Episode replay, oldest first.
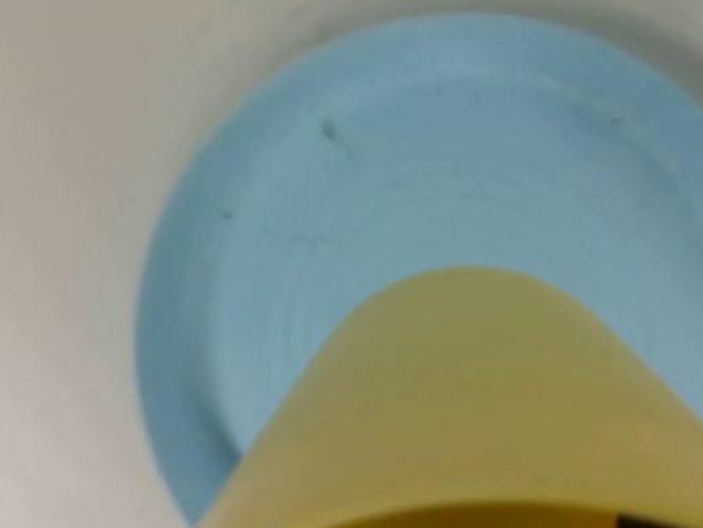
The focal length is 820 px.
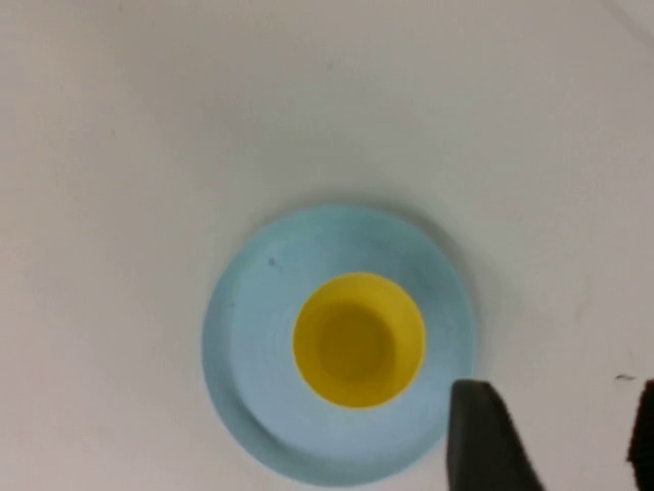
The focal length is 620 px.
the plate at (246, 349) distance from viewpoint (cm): 43.0
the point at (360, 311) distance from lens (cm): 41.0
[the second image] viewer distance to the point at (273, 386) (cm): 42.9
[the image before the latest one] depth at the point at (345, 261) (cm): 25.6
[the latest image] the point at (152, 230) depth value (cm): 44.3
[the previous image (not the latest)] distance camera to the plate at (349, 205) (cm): 25.5
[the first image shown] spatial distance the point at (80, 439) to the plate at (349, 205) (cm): 11.9
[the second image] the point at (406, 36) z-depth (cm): 46.1
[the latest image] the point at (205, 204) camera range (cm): 44.4
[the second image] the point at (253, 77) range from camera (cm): 45.9
